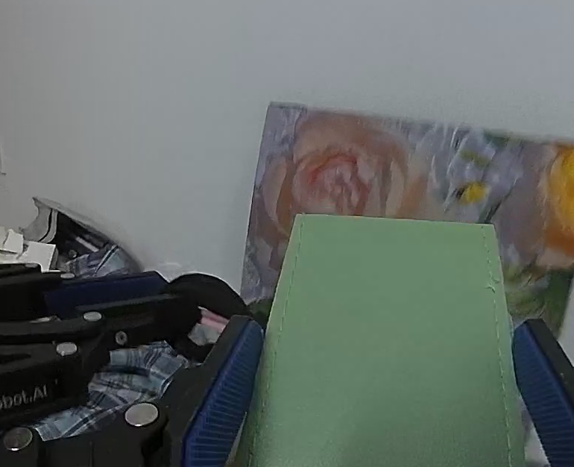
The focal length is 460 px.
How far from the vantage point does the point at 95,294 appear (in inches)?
7.56

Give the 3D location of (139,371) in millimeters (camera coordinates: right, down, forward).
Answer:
(-167, 150, 471)

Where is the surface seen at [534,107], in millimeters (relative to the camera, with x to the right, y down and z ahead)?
(184, -95, 300)

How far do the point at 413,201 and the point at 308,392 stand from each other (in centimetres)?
26.3

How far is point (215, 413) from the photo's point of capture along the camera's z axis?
8.6cm

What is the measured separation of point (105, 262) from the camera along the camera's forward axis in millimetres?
573

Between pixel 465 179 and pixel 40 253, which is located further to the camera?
pixel 40 253

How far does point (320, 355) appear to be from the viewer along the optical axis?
11.7 cm

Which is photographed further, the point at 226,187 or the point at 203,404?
the point at 226,187

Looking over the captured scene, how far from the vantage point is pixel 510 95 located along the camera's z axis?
12.14 inches

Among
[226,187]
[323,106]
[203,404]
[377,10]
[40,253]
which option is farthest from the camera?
[40,253]

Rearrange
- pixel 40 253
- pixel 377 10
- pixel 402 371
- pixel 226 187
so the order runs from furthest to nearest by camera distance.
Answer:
pixel 40 253, pixel 226 187, pixel 377 10, pixel 402 371

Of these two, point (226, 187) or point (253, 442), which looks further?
point (226, 187)

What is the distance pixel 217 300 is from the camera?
0.189 meters

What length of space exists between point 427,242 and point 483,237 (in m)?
0.019

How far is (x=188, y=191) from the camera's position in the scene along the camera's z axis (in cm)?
54.4

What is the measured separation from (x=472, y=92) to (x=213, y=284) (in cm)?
25.5

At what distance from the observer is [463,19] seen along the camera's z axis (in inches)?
12.28

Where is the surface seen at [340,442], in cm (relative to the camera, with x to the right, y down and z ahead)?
(1.1, 4.9, 10.0)

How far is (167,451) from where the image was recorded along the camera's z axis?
0.247ft

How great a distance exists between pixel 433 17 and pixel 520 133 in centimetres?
11.8

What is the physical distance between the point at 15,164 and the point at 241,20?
72.4 centimetres

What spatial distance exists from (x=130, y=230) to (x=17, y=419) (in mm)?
561
